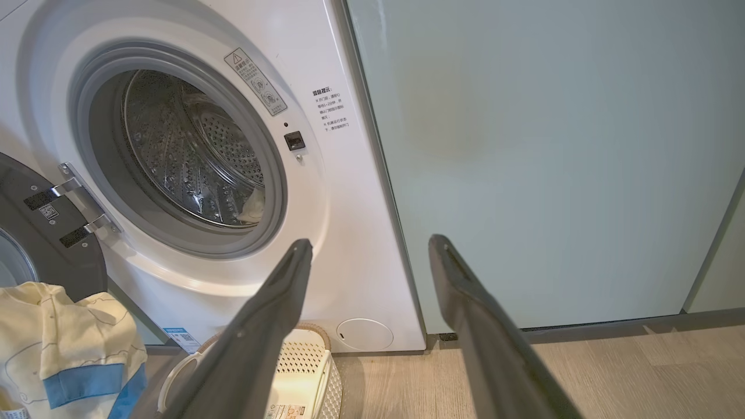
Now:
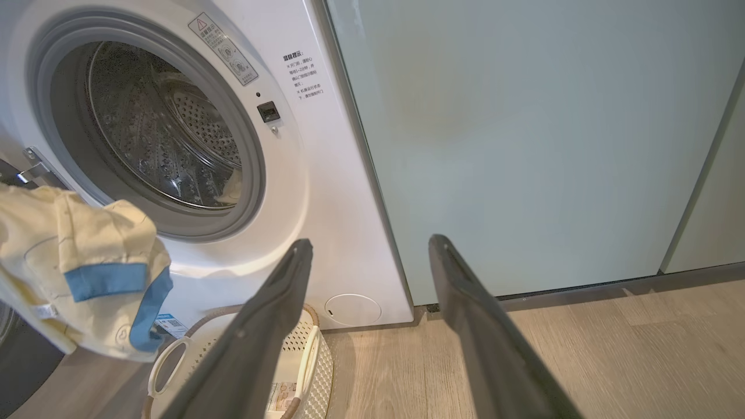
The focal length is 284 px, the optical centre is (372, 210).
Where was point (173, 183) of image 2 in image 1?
[195, 199]
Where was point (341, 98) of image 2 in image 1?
[365, 131]
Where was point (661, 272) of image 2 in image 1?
[684, 312]
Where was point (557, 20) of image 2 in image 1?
[580, 64]
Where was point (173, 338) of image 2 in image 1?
[185, 353]
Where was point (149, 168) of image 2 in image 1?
[174, 184]
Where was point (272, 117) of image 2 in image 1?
[298, 145]
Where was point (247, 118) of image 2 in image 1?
[274, 145]
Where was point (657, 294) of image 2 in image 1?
[680, 333]
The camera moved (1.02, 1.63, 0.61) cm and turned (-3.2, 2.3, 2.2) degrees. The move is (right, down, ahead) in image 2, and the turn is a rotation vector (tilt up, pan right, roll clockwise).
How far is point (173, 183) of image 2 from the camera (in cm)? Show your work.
Match in image 1: (195, 199)
Lens distortion: small
Without the rotation = (195, 199) rotated by (3.2, -2.3, -2.2) degrees = (178, 190)
Parallax in y = 190 - 183 = 7 px, too small to triangulate
Depth by eye ≈ 66.8 cm
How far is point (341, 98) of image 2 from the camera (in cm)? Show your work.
Match in image 1: (365, 131)
Lens distortion: small
Without the rotation = (365, 131) rotated by (3.2, -2.3, -2.2) degrees = (350, 114)
Parallax in y = 114 - 98 = 16 px
Pixels from centre = 114 - 210 = -96 px
Depth = (focal length · move down - pixels from centre · move ahead) / parallax = (284 · 1.63 - (-96) · 0.61) / 16 = (462.92 - (-58.56)) / 16 = 521.48 / 16 = 32.6 cm
